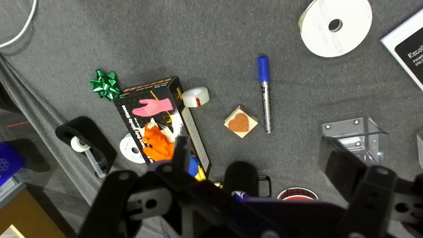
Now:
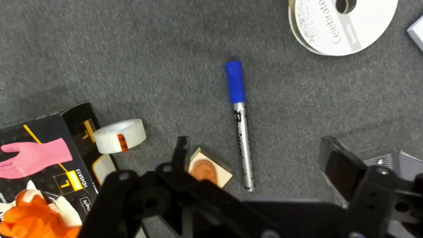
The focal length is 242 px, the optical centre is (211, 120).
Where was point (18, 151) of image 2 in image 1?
[147, 103]
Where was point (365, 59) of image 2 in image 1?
[350, 57]
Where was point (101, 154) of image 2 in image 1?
[185, 106]
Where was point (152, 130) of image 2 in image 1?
[212, 93]
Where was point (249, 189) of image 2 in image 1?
[268, 131]
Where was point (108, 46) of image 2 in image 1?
[190, 45]
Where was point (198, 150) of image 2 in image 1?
[238, 107]
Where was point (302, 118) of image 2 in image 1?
[305, 92]
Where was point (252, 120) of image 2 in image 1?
[272, 91]
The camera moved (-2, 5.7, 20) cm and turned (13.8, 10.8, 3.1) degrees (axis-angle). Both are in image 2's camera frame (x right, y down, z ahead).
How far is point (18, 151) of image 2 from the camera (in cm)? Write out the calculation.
In image 1: (147, 103)
Lens distortion: small
Without the rotation = (147, 103) rotated by (-13.8, -10.8, -3.1) degrees = (94, 168)
Parallax in x = 94 - 18 = 76 px
Pixels from centre = 94 - 211 = -117 px
Depth = (focal length × move right - pixels from centre × move ahead) / parallax = (242 × (-2) - (-117) × 20) / 76 = (-484 - (-2340)) / 76 = 1856 / 76 = 24.4 cm
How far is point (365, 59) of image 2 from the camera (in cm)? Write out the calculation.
In image 1: (350, 57)
Lens distortion: small
Without the rotation = (350, 57) rotated by (-13.8, -10.8, -3.1) degrees = (290, 114)
Parallax in x = 290 - 365 = -75 px
Pixels from centre = 290 - 211 = 79 px
Depth = (focal length × move right - pixels from centre × move ahead) / parallax = (242 × (-2) - 79 × 20) / (-75) = (-484 - 1580) / (-75) = -2064 / (-75) = 27.5 cm
